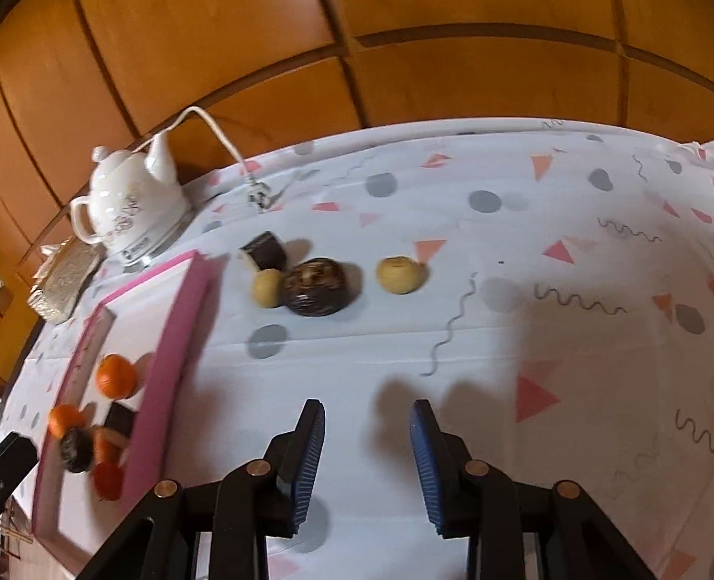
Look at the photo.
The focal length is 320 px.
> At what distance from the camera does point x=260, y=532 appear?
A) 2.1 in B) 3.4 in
A
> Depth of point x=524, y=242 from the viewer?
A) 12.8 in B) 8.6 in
B
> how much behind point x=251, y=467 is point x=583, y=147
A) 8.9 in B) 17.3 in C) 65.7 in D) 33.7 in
A
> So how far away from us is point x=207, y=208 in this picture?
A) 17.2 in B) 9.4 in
A
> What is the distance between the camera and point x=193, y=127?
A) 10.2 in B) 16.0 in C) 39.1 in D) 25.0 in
B
